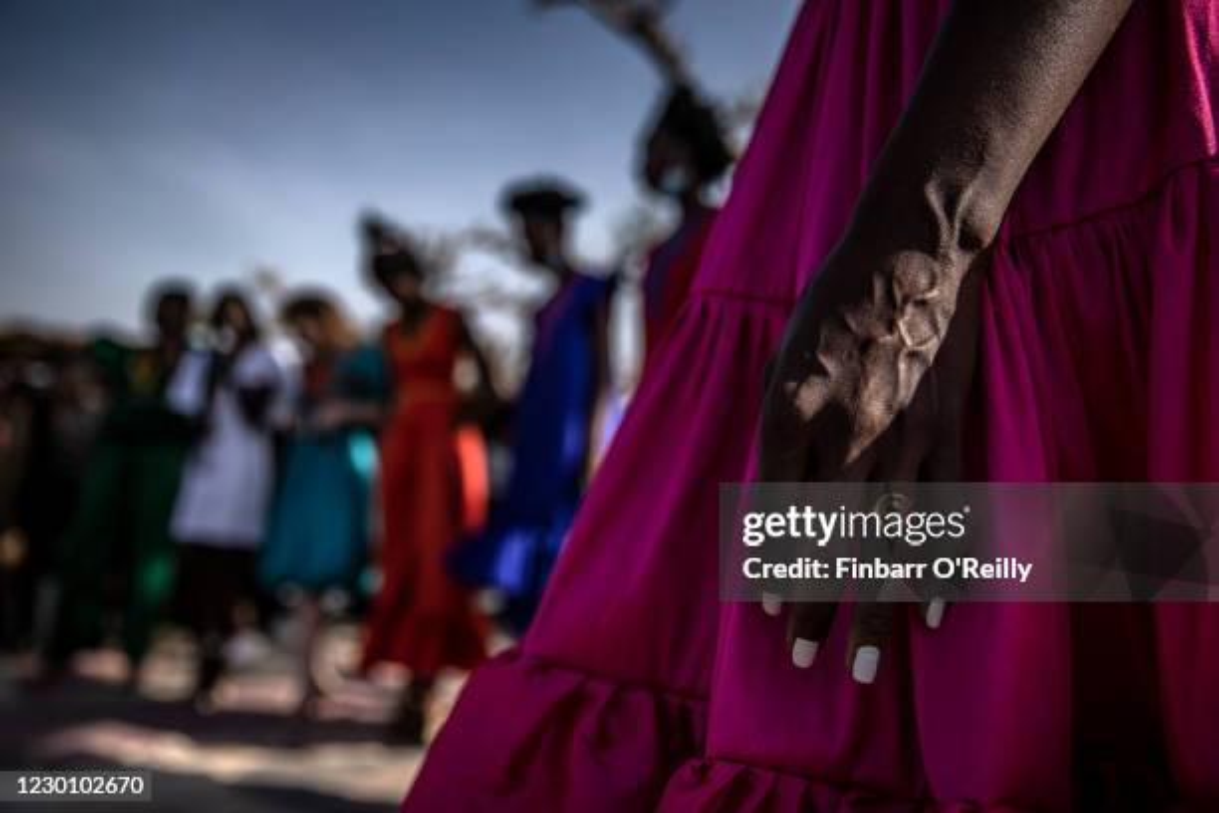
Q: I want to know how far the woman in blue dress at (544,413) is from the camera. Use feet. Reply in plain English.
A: Looking through the camera, the woman in blue dress at (544,413) is about 15.1 ft away.
